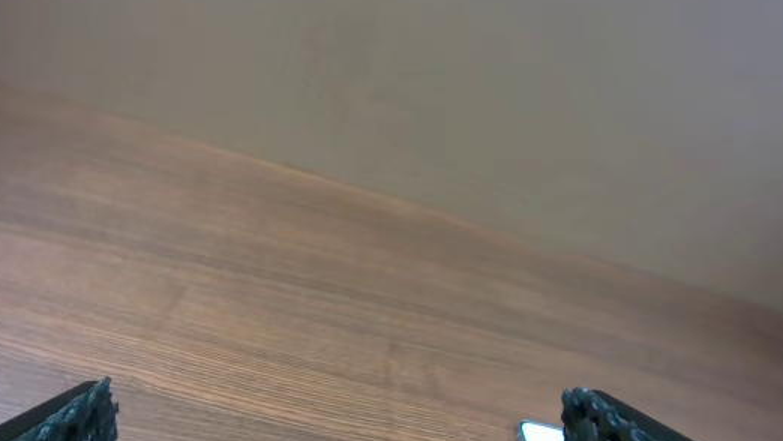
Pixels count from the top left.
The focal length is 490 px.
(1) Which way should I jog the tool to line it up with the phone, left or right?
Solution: Right
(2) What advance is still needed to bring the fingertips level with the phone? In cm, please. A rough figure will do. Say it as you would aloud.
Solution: Seventeen centimetres
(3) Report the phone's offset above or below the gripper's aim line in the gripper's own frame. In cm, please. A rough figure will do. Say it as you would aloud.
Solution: Twenty centimetres down
